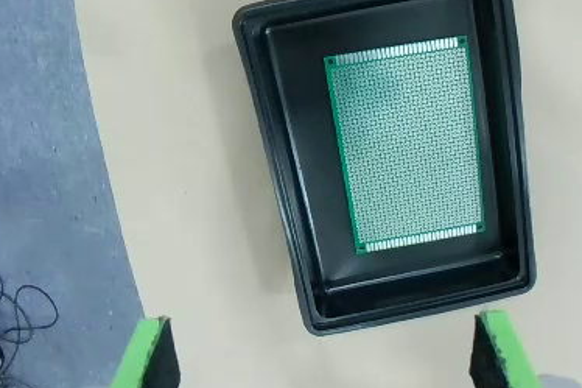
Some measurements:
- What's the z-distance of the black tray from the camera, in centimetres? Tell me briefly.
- The black tray is at a depth of 33.7 cm.
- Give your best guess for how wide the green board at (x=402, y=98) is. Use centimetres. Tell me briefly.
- A grasp on the green board at (x=402, y=98) requires a jaw opening of about 7.8 cm.
